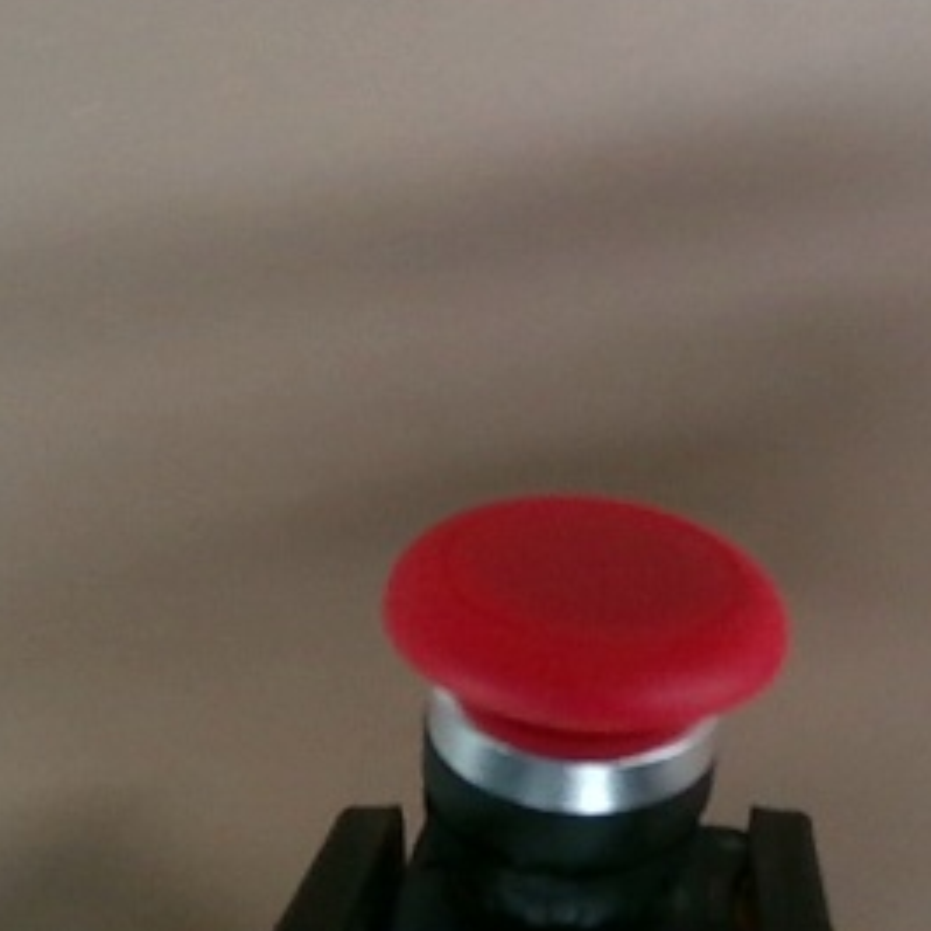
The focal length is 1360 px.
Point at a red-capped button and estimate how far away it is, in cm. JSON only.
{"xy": [586, 624], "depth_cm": 12.8}
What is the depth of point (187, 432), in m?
0.413
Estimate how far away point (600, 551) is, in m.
0.140
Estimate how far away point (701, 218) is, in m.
0.382
